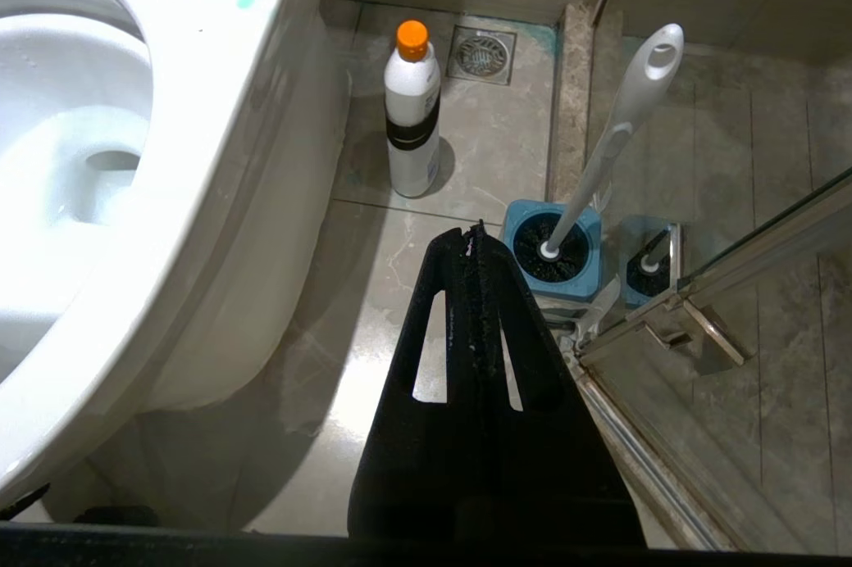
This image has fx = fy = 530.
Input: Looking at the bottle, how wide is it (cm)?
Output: About 6.3 cm.
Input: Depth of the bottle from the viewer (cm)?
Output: The depth is 56.7 cm.
